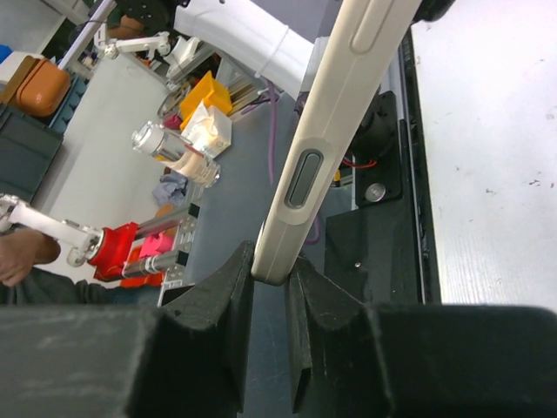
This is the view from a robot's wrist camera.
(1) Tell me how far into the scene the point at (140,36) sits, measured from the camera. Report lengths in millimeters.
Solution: Approx. 1347 millimeters
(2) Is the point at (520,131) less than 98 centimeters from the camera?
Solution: Yes
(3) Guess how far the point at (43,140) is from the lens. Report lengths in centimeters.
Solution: Approx. 216.7 centimeters
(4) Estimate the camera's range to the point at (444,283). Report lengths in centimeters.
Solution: Approx. 37.9 centimeters
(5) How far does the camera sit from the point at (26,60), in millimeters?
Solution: Approx. 2216 millimeters
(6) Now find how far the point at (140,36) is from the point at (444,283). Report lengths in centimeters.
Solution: Approx. 143.2 centimeters
